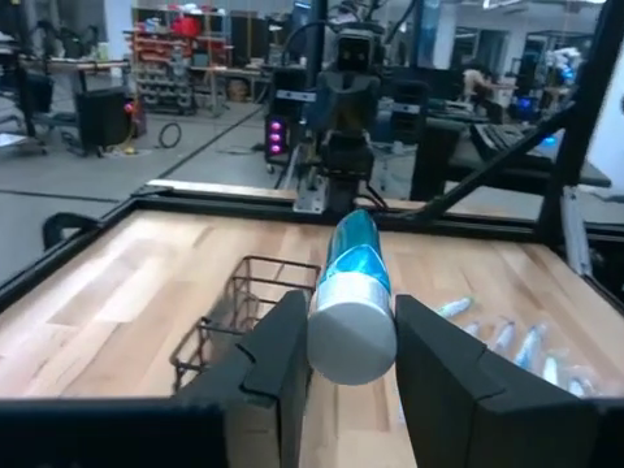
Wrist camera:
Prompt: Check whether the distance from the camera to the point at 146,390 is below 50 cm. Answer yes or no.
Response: yes

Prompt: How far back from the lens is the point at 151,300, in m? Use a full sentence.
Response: Along the camera's viewing axis, the point at 151,300 is 0.495 m out.

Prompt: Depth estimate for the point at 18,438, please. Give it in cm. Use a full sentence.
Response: The range from the camera to the point at 18,438 is 3.6 cm.

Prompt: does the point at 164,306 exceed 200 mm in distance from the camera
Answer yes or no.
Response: yes

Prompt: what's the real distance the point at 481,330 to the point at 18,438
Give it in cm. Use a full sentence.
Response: distance from the point at 481,330 to the point at 18,438 is roughly 51.9 cm

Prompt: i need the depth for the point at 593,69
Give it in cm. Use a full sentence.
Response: The point at 593,69 sits 61.1 cm from the camera.

